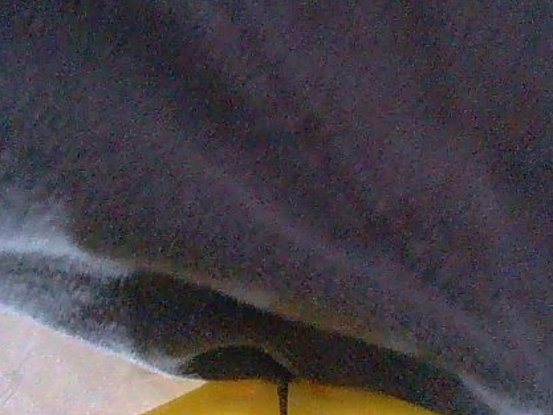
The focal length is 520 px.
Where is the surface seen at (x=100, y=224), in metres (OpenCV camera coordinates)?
(-0.029, 0.003, 0.086)

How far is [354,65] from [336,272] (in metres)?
0.034

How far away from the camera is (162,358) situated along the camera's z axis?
93mm

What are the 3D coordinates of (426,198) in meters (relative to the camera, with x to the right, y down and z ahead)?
(0.025, -0.002, 0.085)

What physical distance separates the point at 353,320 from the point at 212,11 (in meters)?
0.056

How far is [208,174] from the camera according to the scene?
8.4 cm

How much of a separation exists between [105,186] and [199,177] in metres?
0.015

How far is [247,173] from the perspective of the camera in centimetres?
8.4

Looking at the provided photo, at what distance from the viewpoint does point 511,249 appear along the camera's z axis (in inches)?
3.46

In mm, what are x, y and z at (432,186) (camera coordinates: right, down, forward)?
(26, -3, 85)

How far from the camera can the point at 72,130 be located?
82mm

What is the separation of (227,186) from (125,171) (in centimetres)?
1.7

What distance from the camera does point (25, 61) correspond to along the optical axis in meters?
0.079

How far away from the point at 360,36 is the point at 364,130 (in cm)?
1.4

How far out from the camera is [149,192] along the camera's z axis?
8.5cm

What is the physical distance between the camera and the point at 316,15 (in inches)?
3.05

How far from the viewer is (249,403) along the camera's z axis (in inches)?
2.94

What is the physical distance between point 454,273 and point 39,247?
0.231 feet
